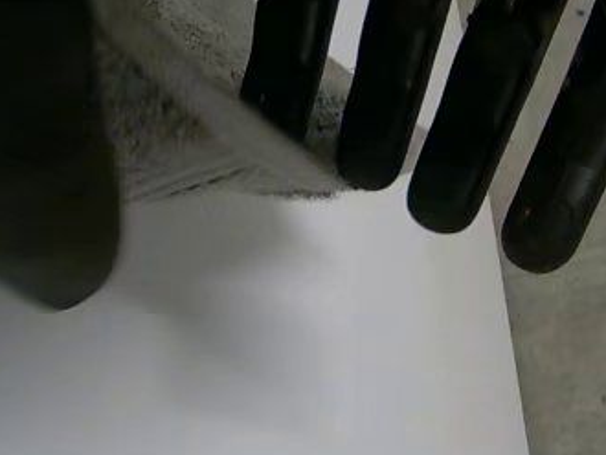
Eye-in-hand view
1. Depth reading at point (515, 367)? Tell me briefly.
Point (515, 367) appears at a camera distance of 517 millimeters.
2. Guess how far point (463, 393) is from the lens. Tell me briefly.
The distance from the camera to point (463, 393) is 413 millimeters.
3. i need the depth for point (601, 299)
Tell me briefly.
The camera sees point (601, 299) at a depth of 505 millimeters.
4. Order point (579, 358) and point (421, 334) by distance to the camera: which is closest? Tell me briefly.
Looking at point (579, 358) and point (421, 334), what sits nearer the lens is point (421, 334).
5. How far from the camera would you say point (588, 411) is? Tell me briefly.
Measured from the camera, point (588, 411) is 480 millimeters away.
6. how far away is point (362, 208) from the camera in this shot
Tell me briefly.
Point (362, 208) lies at roughly 362 millimeters from the camera.
